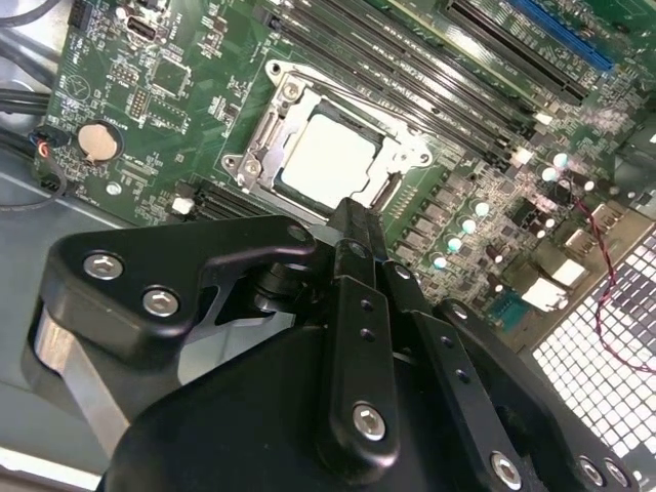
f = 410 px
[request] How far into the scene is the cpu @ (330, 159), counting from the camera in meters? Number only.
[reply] 0.223
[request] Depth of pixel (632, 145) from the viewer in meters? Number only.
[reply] 0.228
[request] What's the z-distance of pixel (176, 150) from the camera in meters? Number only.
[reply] 0.227
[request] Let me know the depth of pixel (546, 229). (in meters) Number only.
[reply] 0.255
